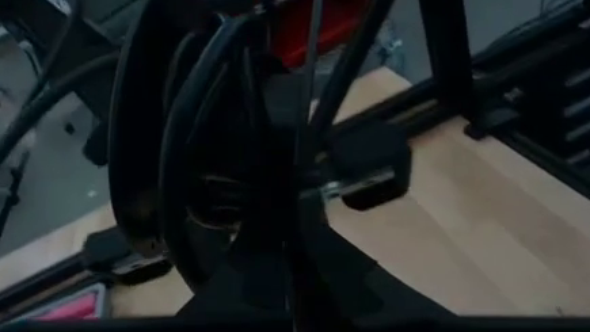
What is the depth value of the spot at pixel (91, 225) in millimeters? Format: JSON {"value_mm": 625}
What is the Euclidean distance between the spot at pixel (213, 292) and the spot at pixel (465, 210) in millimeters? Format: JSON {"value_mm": 414}
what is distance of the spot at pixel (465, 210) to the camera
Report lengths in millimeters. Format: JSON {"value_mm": 440}
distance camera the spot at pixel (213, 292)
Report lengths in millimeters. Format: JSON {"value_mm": 65}
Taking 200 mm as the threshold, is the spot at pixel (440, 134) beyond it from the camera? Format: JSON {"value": true}
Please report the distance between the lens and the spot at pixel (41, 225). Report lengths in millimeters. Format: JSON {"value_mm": 2178}
